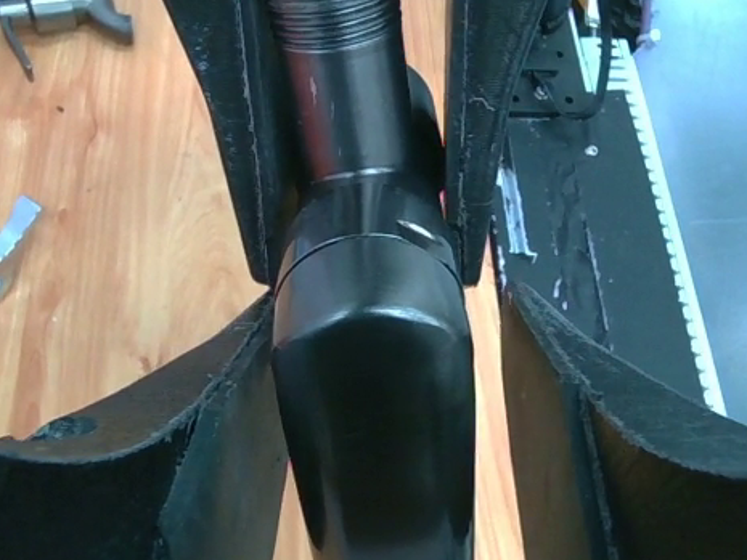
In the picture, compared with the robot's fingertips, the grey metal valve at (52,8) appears higher.
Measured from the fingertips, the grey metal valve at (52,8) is 40cm away.
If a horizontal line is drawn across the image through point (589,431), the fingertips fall above it.
